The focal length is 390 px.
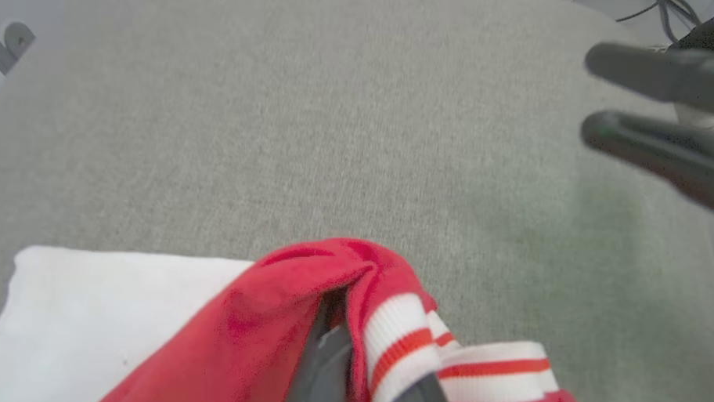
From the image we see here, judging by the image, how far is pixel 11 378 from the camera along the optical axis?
0.16 m

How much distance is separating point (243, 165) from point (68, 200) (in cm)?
9.6

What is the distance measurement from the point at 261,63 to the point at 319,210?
0.13 meters

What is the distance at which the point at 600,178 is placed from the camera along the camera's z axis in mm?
233

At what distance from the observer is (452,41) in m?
0.29

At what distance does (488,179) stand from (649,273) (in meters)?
0.10

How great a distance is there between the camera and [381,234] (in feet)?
0.65

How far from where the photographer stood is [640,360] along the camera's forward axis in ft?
0.61

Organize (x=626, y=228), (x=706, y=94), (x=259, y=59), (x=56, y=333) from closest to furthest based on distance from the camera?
1. (x=706, y=94)
2. (x=56, y=333)
3. (x=626, y=228)
4. (x=259, y=59)

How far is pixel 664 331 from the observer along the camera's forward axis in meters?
0.20

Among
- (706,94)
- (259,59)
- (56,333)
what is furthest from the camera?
(259,59)

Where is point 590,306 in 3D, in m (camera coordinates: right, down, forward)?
(0.122, 0.055, 0.196)

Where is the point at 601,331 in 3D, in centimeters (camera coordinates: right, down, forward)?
(12.5, 6.7, 19.0)

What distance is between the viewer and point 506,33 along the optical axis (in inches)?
11.82

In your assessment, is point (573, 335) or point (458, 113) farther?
point (458, 113)

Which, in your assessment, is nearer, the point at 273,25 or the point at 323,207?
the point at 323,207

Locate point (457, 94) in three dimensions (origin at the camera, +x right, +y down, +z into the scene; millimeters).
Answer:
(67, -71, 259)

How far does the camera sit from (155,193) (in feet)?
0.69

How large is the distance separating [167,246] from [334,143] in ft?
0.35

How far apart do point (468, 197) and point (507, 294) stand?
5.6 cm

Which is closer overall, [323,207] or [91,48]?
[323,207]

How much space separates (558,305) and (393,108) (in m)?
0.15

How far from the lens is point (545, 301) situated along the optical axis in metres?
0.19
